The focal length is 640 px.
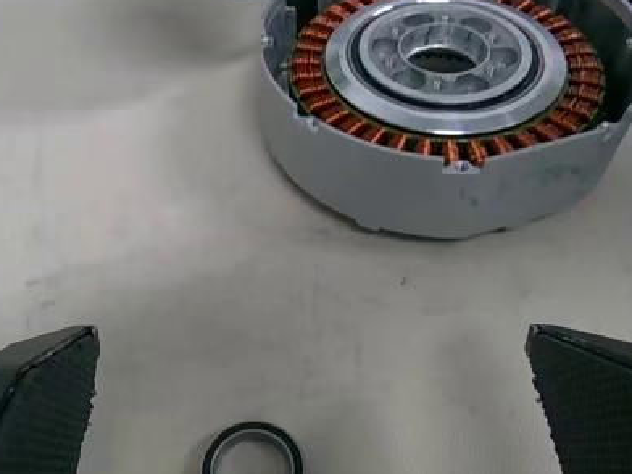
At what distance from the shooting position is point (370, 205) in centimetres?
14.8

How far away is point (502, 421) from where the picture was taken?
0.410ft

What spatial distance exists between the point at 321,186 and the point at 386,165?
0.068 feet

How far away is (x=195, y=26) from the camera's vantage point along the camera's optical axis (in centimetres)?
21.4

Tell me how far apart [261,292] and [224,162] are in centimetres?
4.5

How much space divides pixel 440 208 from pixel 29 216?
0.103m

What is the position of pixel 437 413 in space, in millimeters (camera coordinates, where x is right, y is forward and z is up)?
(24, 126, -35)

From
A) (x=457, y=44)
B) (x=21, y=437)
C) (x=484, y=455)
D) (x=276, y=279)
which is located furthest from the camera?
(x=457, y=44)

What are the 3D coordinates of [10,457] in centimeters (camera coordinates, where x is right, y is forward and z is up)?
(-3.3, 6.4, -2.4)

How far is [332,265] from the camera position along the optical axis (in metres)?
0.151

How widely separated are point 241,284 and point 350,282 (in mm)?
25

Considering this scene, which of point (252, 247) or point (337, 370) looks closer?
point (337, 370)

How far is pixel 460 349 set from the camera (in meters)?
0.136

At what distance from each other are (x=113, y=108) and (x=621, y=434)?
159 millimetres

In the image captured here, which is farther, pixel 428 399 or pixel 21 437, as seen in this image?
pixel 428 399

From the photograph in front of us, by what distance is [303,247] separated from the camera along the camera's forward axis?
154mm

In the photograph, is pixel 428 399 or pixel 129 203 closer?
pixel 428 399

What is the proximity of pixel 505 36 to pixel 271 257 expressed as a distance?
83 mm

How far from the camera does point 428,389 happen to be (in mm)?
130

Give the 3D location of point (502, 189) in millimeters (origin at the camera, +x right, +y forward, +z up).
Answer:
(39, 140, 10)

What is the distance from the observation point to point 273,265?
0.151m

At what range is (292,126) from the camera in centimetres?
15.0

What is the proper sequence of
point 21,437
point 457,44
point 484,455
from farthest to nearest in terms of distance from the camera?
1. point 457,44
2. point 484,455
3. point 21,437
